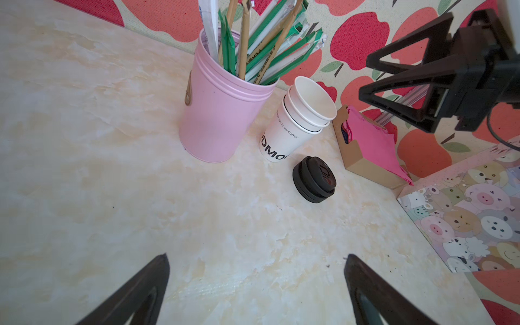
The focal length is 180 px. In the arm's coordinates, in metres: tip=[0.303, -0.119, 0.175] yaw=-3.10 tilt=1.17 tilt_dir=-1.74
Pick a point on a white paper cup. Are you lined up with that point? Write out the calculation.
White paper cup: at (286, 136)
Spot straight below the gripper: (191, 289)
Gap right in the image ≈ 0.101 m
Gap up in the image ≈ 0.200 m
Image right, in the arm's axes = (cos(yaw), sin(yaw)) = (cos(-3.10), sin(-3.10)) = (-0.999, -0.042)
Image up, in the arm's axes = (-sin(yaw), cos(yaw)) = (0.042, -0.999)
Move = gap right × image right + gap up × image up = 0.101 × (-0.999, -0.042) + 0.200 × (0.042, -0.999) = (-0.092, -0.204) m
New position = tip + move = (0.303, -0.119) + (-0.092, -0.204) = (0.211, -0.323) m
Distance to move = √((-0.092)² + (-0.204)²) = 0.224 m
Lined up (within 0.02 m)? 0.224 ≥ 0.02, so no
